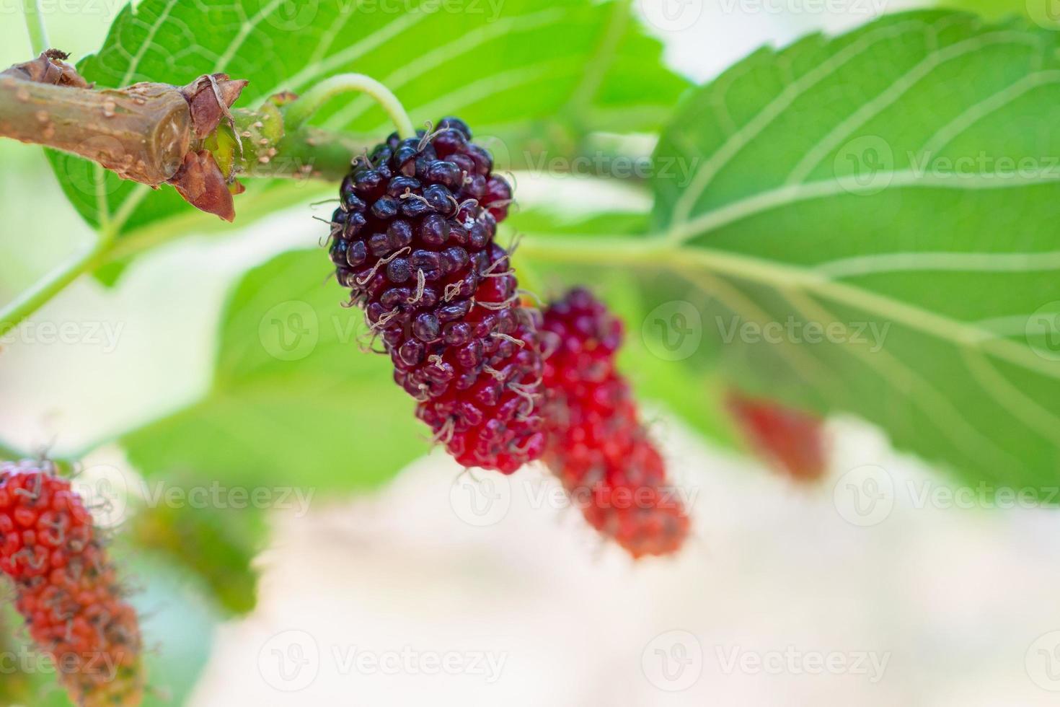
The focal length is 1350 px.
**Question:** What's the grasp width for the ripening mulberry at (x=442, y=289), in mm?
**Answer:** Around 12 mm across.

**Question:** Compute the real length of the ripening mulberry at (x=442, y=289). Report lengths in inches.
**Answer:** I'd say 1.1 in.

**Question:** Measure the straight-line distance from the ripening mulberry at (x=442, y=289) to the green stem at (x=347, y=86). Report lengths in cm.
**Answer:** The distance is about 1.7 cm.

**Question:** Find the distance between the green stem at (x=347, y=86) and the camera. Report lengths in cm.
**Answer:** Roughly 10.5 cm from the viewpoint.

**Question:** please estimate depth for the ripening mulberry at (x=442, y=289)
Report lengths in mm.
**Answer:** Approximately 105 mm.

